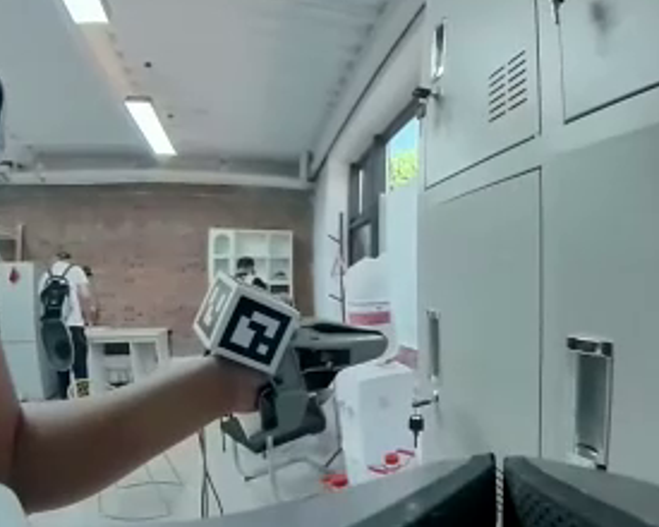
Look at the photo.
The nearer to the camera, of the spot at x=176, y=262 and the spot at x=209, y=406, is the spot at x=209, y=406.
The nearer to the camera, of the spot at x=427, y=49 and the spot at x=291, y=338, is the spot at x=291, y=338.
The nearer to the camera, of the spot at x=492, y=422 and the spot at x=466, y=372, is the spot at x=492, y=422.
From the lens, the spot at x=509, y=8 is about 328 millimeters away.
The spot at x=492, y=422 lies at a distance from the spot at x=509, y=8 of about 476 millimeters.
